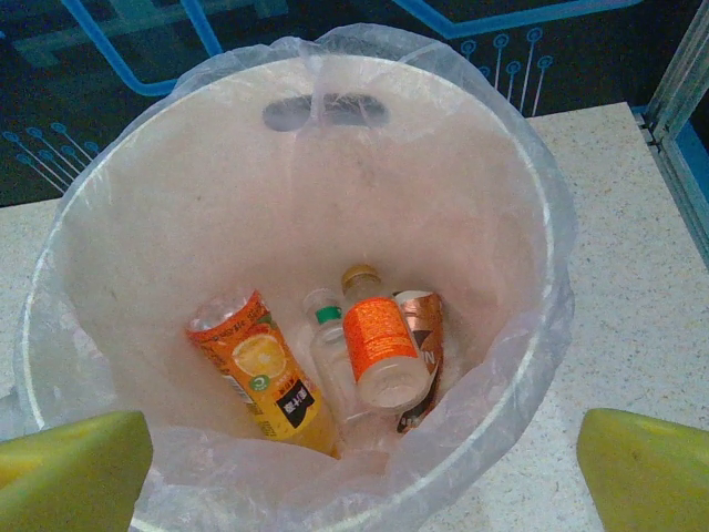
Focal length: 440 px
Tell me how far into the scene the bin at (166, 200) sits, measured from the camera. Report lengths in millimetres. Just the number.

293

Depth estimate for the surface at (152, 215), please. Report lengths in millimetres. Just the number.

290

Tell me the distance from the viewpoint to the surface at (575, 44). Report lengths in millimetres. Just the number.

497

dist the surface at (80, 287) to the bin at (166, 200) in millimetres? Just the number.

81

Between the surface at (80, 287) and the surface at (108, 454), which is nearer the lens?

surface at (108, 454)

